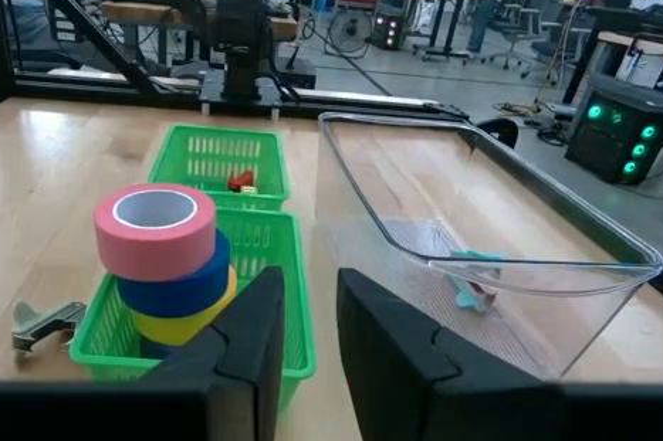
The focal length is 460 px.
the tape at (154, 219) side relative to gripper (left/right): left
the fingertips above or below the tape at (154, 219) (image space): below
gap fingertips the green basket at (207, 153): 391 millimeters
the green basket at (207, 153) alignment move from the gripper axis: left: 78 millimeters, down: 59 millimeters
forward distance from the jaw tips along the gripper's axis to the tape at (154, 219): 123 millimeters
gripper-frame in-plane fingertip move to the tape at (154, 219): left: 71 millimeters, down: 32 millimeters
